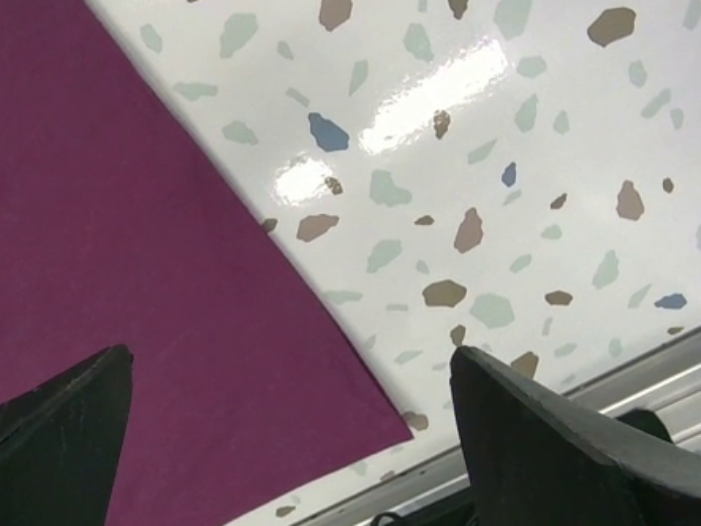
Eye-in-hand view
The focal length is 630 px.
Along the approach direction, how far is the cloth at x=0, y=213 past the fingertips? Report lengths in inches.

~5.0 in

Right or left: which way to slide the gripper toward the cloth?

left

